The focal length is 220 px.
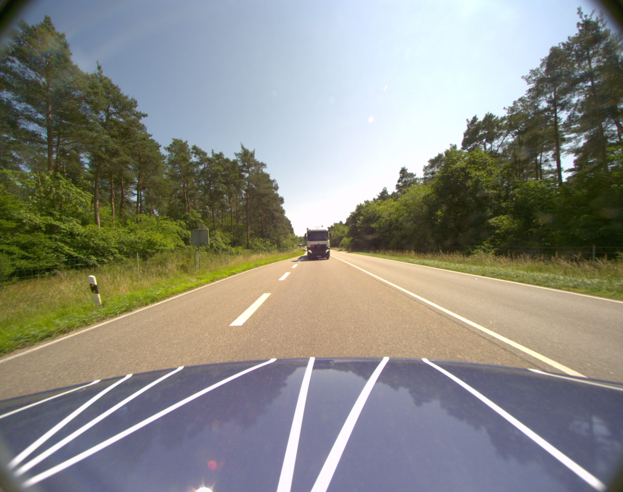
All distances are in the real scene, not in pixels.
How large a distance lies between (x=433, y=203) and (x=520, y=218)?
8.42 meters

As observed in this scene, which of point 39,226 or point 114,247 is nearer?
point 39,226

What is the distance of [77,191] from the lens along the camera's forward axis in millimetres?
17034

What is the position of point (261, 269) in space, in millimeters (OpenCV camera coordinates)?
(-3911, 1628, 16759)

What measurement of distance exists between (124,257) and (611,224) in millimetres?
34285

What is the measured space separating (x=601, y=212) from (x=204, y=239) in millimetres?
23263

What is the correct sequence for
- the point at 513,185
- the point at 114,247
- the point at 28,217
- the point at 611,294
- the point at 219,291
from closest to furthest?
1. the point at 611,294
2. the point at 219,291
3. the point at 28,217
4. the point at 114,247
5. the point at 513,185

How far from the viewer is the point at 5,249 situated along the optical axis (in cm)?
1226

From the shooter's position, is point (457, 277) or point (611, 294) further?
point (457, 277)

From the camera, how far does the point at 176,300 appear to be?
7.60 metres

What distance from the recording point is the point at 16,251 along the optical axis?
1225 cm

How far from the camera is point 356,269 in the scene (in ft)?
46.5

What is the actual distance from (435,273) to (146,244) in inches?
1023

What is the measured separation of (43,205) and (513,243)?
35598 millimetres

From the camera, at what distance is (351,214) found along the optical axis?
59.6m

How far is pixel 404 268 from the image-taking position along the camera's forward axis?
45.3ft

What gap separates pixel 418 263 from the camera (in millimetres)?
15158

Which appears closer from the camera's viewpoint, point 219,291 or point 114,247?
point 219,291

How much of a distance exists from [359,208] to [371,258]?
35892mm

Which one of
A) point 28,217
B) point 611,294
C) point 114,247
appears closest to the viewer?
point 611,294

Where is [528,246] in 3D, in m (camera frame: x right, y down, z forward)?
(17.72, -0.20, 17.97)

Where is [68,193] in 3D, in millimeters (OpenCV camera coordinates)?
(-18587, -4211, 16650)

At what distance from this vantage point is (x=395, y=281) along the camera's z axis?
9.26 meters
